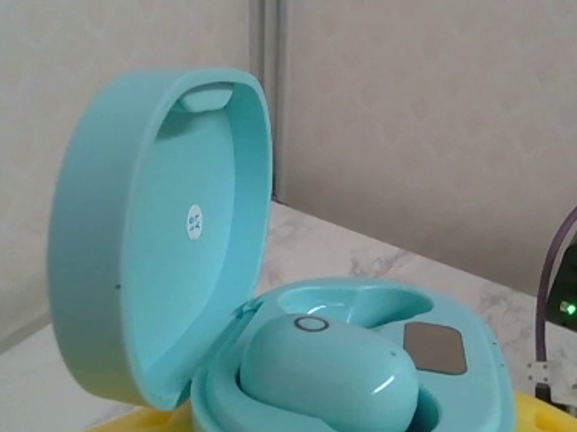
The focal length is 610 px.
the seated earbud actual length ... 2.3 cm
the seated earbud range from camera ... 7.4 cm
